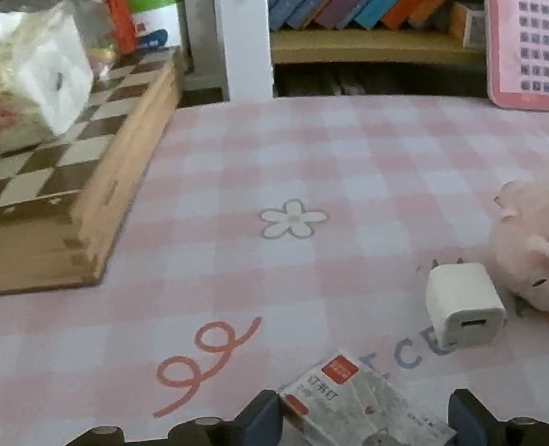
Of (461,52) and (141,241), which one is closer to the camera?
(141,241)

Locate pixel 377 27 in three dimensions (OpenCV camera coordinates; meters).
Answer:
(0.101, -0.214, 0.472)

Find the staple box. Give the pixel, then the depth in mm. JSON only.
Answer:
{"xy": [367, 421], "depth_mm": 132}

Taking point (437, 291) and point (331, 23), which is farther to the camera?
point (331, 23)

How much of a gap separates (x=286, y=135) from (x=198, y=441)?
29.4 centimetres

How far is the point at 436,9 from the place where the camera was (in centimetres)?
44.3

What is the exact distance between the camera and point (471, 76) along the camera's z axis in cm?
47.1

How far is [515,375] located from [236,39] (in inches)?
13.58

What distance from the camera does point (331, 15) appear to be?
1.496 ft

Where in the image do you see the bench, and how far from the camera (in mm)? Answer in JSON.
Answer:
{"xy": [341, 166], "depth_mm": 316}

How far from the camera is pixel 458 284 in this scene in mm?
185

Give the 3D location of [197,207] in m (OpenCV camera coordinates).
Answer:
(-0.048, -0.010, 0.291)

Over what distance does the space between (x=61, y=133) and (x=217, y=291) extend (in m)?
0.157

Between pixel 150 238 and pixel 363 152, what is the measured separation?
0.518ft

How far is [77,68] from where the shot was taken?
30.9cm

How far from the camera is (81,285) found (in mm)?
242

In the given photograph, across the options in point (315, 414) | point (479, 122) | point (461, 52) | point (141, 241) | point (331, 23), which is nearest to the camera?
point (315, 414)

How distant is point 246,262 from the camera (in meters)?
0.246

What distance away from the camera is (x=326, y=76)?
46.4cm
